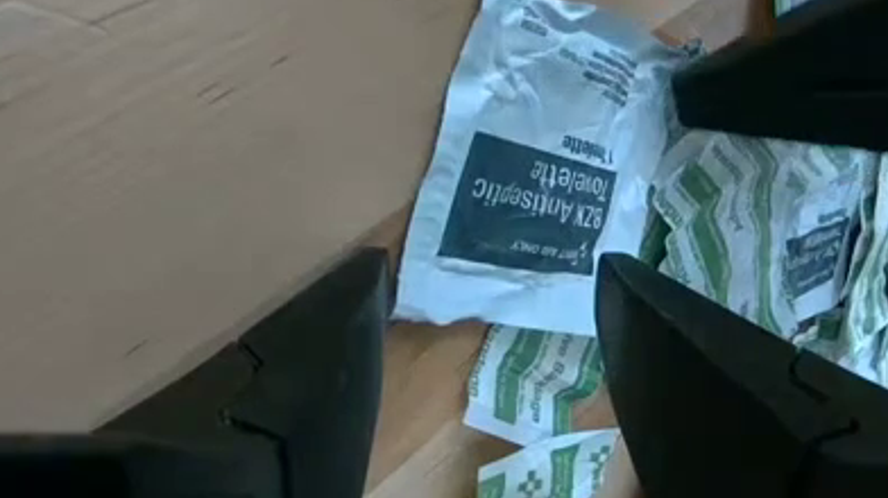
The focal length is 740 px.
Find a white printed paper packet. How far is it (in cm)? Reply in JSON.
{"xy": [558, 107], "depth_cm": 11.6}
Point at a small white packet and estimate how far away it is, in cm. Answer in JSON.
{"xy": [538, 372], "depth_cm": 13.2}
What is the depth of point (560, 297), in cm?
12.7
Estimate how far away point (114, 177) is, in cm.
7.9
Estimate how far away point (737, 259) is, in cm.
16.2
